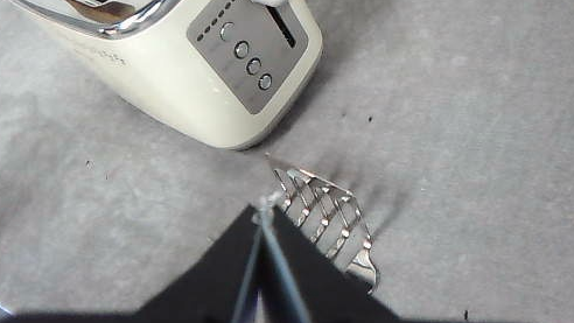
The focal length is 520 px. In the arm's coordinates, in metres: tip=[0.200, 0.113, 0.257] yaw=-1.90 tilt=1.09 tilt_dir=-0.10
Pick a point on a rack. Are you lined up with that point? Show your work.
Rack: at (327, 212)
Spot straight below the gripper: below the image
Gap right in the image ~ -0.058 m
Gap up in the image ~ 0.129 m
Image right, in the arm's axes = (cos(yaw), sin(yaw)) = (cos(-1.90), sin(-1.90)) = (-0.323, -0.946)
Image up, in the arm's axes = (-sin(yaw), cos(yaw)) = (0.946, -0.323)
Move = gap right * image right + gap up * image up = -0.058 * (-0.323, -0.946) + 0.129 * (0.946, -0.323) = (0.141, 0.013) m
New position = tip + move = (0.200, 0.113) + (0.141, 0.013) = (0.341, 0.126) m
Length of the move = sqrt(0.141**2 + 0.013**2) = 0.142 m
Lined up (within 0.02 m)? 0.142 >= 0.02, so no
